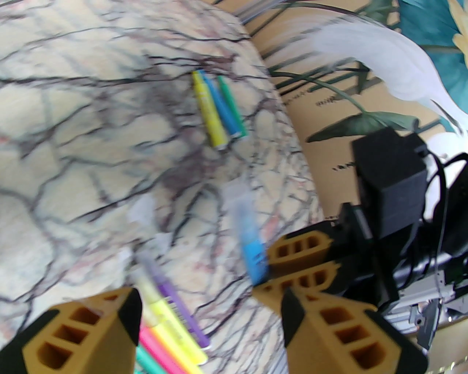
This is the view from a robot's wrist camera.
Q: Which side of the gripper, from the camera's view, would an incorrect description put the green pen at 229,99 on, left or right?
A: left
Q: Which side of the frame, right or left, holds the purple pen at 161,281?
A: left
Q: Which would a lidar pulse from the camera bounce back from sooner: the purple pen at 161,281 or the blue pen at 226,116?
A: the purple pen
Q: To protect a centred gripper from the purple pen at 161,281, on which side should a bumper pad go, right or left?
A: left
Q: Which of the blue pen at 226,116 or the purple pen at 161,281 would a wiper moving downward from the image's top border reach sooner?
A: the blue pen
